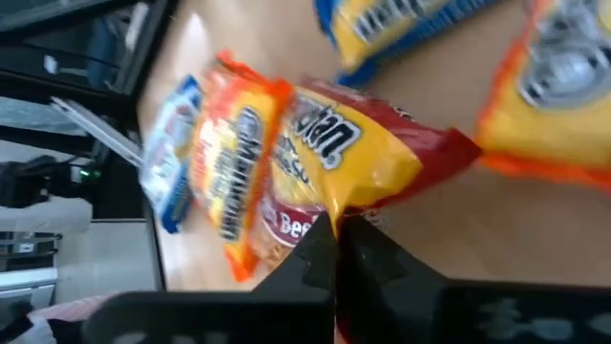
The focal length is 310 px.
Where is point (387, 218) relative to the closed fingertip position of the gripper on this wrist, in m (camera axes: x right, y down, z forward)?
(0.033, 0.007, 0.060)

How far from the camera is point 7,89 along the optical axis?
430mm

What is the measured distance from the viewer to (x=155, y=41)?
0.448 meters

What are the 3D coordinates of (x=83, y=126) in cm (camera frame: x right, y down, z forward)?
(-33.7, -6.7, 46.3)

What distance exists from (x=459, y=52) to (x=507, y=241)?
9.1cm

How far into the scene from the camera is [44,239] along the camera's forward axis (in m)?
3.415

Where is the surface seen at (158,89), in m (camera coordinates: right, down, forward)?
(-0.221, -0.121, 0.457)

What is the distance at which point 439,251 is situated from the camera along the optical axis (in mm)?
148

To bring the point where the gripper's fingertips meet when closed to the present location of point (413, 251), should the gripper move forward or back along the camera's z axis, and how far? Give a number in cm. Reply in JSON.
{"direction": "forward", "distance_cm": 4.8}

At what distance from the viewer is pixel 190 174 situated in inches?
9.76

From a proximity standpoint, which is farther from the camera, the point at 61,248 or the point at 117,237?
the point at 61,248

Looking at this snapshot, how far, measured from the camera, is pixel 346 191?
0.092m

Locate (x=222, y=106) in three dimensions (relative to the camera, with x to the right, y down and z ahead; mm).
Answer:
(-58, -45, 213)

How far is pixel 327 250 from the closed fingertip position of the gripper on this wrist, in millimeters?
37

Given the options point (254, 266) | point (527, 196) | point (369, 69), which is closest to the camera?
point (527, 196)

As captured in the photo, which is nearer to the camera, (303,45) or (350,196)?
(350,196)

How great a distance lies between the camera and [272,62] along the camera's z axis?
0.262 meters

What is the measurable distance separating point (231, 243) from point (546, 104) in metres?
0.187

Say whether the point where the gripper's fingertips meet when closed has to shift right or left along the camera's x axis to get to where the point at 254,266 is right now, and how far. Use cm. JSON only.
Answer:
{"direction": "left", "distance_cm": 4.7}

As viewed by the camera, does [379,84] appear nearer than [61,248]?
Yes

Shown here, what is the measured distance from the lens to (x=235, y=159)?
20.3cm

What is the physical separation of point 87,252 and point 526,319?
12.991 ft

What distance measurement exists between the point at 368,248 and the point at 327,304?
0.130 ft

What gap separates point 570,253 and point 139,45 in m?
0.535

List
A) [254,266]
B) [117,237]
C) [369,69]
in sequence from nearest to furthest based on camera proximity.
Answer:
[369,69], [254,266], [117,237]

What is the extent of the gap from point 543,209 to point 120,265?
2.989m

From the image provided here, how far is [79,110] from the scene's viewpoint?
45.9 cm
